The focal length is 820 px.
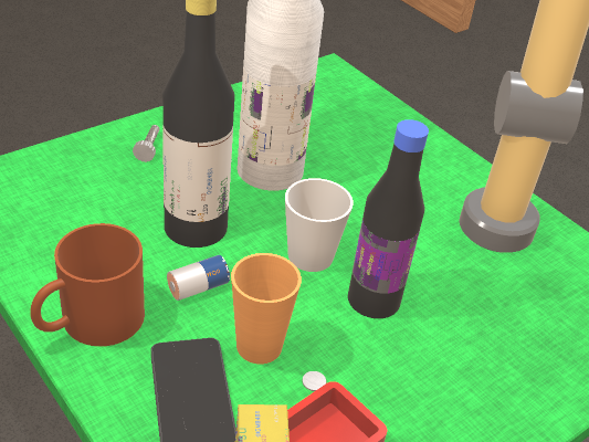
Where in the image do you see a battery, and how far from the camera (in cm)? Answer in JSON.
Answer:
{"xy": [198, 277], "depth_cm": 88.1}

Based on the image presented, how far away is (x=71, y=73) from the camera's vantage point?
7.680 feet

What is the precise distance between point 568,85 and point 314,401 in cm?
43.5

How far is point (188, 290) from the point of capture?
2.879ft

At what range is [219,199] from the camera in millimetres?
926

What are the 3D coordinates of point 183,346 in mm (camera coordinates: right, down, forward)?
(-112, 128, 834)

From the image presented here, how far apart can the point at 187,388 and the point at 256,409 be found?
216 millimetres

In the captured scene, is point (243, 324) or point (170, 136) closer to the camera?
point (243, 324)

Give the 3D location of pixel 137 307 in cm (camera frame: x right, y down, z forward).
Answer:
(-15.9, 8.8, 83.3)

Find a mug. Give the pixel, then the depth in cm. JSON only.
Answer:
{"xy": [96, 301], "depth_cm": 79.1}

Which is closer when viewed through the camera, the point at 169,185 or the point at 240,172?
the point at 169,185

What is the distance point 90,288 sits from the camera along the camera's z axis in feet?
2.559

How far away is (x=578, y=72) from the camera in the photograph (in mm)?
2629

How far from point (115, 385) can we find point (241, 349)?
129mm

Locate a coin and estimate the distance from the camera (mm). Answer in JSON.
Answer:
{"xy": [314, 380], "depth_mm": 825}

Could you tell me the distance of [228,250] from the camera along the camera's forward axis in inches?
37.82

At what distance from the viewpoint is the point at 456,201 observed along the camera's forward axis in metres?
1.072

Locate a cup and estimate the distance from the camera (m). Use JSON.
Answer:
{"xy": [259, 315], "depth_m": 0.778}

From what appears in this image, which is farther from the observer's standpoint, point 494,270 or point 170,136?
point 494,270

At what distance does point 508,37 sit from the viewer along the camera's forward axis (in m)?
2.771

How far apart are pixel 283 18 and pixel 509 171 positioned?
1.026ft
